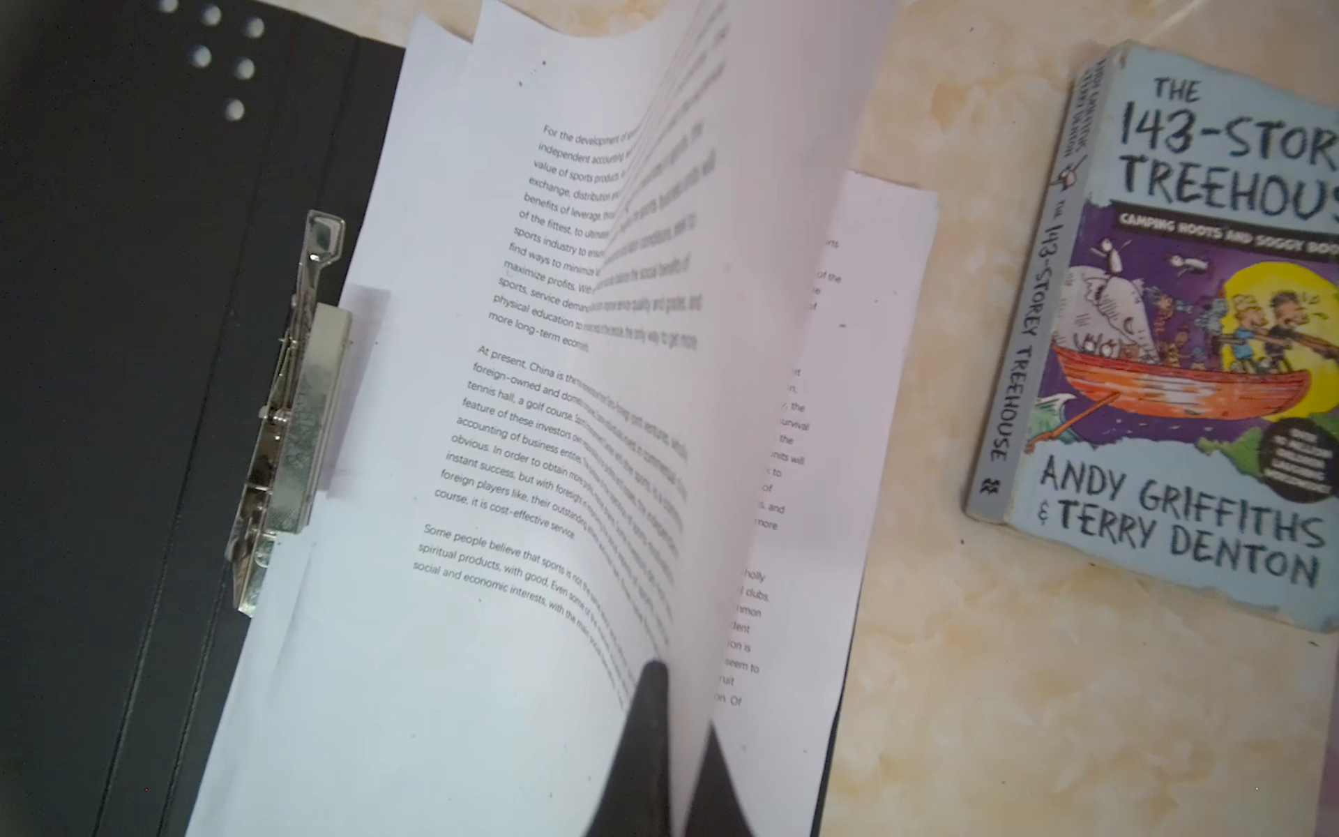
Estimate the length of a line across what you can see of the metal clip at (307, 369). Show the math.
Physical span ≈ 13.5 cm
Endpoints: (248, 614), (343, 221)
Span in the image = √((343 - 248)² + (614 - 221)²) = 404 px
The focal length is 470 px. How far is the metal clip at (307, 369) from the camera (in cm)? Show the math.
Distance from the camera = focal length × physical span / span in the image = 470 × 13.5 / 404 = 15.7 cm
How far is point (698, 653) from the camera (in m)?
0.085
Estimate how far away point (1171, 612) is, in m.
0.210
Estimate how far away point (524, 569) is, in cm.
17.8
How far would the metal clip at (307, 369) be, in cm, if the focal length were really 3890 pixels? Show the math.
Distance from the camera = focal length × physical span / span in the image = 3890 × 13.5 / 404 = 130.0 cm
